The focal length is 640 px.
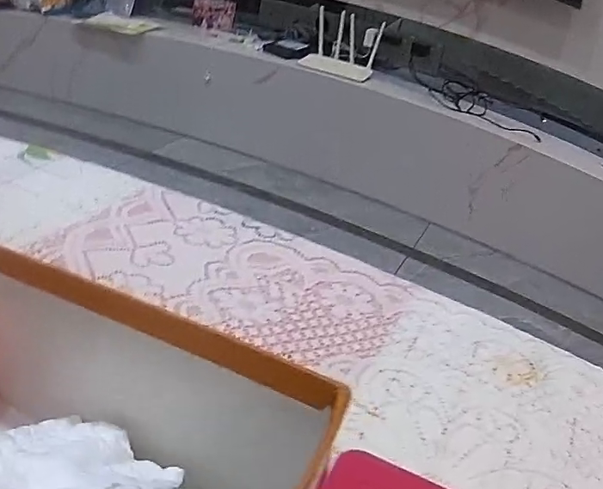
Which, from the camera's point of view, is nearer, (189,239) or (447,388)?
(447,388)

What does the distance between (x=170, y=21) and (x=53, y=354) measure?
1835 mm

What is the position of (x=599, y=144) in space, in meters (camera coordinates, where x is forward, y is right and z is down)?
(1.650, 0.831, -0.302)

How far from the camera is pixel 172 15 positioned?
1993 millimetres

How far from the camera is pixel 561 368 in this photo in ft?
1.663

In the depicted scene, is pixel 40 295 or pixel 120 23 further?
pixel 120 23

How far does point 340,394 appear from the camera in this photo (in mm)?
249

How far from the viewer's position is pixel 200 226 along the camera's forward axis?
0.583m

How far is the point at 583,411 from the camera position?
465mm

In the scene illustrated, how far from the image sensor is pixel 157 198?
24.36 inches

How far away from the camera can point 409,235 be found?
5.208ft

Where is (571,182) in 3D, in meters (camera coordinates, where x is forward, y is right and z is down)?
(1.481, 0.663, -0.171)

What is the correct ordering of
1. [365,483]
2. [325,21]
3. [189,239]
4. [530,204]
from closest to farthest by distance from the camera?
[365,483], [189,239], [530,204], [325,21]

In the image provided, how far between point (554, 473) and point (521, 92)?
58.99 inches

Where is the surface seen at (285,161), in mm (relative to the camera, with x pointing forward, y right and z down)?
(1776, -41, -228)

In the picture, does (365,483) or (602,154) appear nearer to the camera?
(365,483)

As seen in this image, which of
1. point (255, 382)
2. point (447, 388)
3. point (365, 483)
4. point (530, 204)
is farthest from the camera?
point (530, 204)

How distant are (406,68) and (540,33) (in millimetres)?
396

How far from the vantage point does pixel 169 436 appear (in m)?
0.291

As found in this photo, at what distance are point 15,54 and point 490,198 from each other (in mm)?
1573

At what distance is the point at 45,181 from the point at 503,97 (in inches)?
56.40

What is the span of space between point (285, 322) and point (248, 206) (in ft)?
3.563

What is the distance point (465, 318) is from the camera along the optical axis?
541 mm
